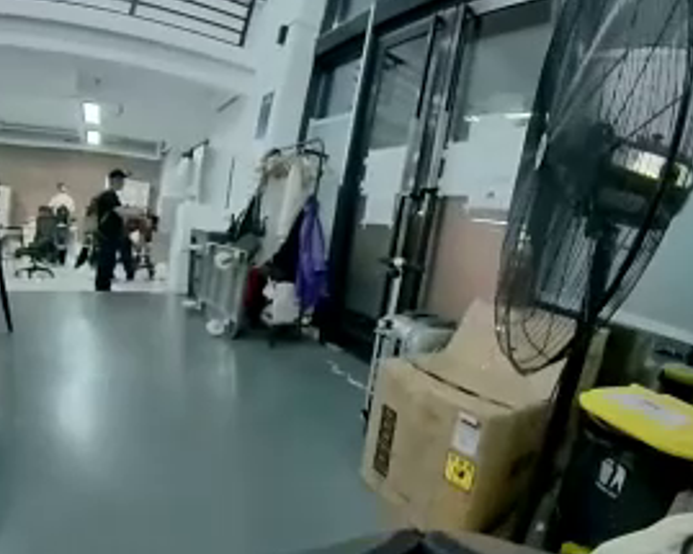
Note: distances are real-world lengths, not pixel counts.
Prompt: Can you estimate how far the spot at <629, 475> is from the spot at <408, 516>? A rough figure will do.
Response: about 69 cm

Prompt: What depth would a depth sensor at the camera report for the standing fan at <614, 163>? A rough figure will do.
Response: about 54 cm

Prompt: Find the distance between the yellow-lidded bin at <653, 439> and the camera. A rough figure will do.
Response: about 69 cm

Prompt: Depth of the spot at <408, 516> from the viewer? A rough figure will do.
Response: about 108 cm

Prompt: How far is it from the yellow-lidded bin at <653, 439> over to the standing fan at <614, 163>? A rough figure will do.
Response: about 66 cm

